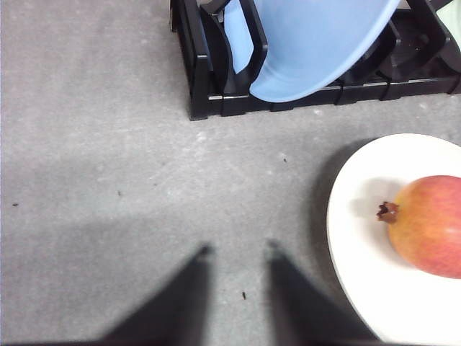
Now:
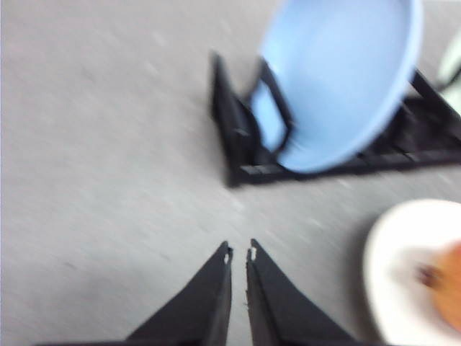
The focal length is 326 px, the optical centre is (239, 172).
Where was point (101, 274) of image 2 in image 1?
[51, 214]
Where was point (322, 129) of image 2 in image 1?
[298, 52]
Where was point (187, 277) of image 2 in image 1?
[145, 216]
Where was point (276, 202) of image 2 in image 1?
[245, 134]
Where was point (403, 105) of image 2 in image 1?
[391, 25]
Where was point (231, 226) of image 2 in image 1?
[194, 161]
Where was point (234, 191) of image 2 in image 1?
[198, 122]
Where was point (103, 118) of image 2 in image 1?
[43, 30]
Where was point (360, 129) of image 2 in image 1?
[338, 56]
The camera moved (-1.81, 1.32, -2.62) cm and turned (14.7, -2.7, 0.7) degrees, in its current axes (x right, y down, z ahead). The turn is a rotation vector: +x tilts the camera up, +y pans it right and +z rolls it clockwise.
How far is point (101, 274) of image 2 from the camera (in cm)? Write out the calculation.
In image 1: (51, 214)
Lens distortion: small
Without the rotation = (51, 214) rotated by (-14.7, 2.7, -0.7) degrees = (60, 304)
Shift in x = 60 − 101 = -41 px
Pixels from centre = 60 − 239 = -179 px
Depth = (focal length × move right − pixels from centre × move ahead) / shift = (326 × (-1.81) − (-179) × (-2.62)) / (-41) = (-590.06 − 468.98) / (-41) = -1059.04 / (-41) = 25.8 cm
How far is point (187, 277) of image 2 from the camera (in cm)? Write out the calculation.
In image 1: (145, 216)
Lens distortion: small
Without the rotation = (145, 216) rotated by (-14.7, 2.7, -0.7) degrees = (157, 306)
Shift in x = 157 − 187 = -30 px
Pixels from centre = 157 − 239 = -82 px
Depth = (focal length × move right − pixels from centre × move ahead) / shift = (326 × (-1.81) − (-82) × (-2.62)) / (-30) = (-590.06 − 214.84) / (-30) = -804.9 / (-30) = 26.8 cm
